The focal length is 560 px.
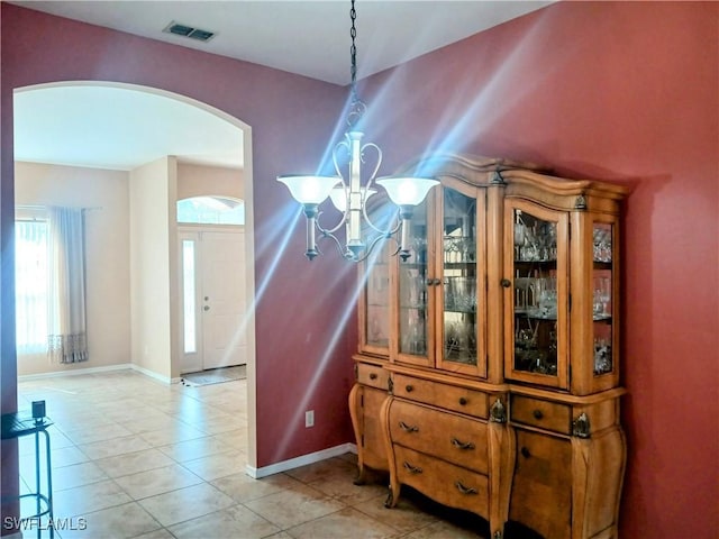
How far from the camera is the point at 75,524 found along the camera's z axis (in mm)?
3217

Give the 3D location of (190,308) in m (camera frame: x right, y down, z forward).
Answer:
(-2.42, 0.55, 7.99)

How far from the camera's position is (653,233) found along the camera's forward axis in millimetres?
2682

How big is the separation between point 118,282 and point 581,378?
7136mm

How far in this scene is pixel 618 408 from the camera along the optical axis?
9.11 ft

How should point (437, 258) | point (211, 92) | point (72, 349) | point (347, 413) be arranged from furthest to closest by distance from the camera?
point (72, 349) > point (347, 413) > point (211, 92) > point (437, 258)

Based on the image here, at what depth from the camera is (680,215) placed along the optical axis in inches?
102

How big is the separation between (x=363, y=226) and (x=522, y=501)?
179cm

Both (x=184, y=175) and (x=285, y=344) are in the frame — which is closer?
(x=285, y=344)

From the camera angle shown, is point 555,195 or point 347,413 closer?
point 555,195

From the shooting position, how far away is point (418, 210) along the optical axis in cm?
333

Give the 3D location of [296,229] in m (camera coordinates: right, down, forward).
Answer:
(-0.47, -0.30, 4.14)

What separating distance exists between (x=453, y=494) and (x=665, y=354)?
4.31 feet

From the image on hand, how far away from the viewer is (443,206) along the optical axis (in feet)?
10.2

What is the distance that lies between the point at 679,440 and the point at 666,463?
13 cm

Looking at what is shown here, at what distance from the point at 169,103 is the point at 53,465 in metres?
3.03

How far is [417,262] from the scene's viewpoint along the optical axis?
337cm

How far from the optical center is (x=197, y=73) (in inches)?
145

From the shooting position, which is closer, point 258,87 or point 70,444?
point 258,87

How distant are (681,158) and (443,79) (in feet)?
5.37

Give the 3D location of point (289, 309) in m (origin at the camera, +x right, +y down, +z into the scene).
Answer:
(-0.52, 0.29, 4.12)

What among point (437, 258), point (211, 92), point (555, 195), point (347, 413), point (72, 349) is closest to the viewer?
point (555, 195)

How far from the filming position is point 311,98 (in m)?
4.27
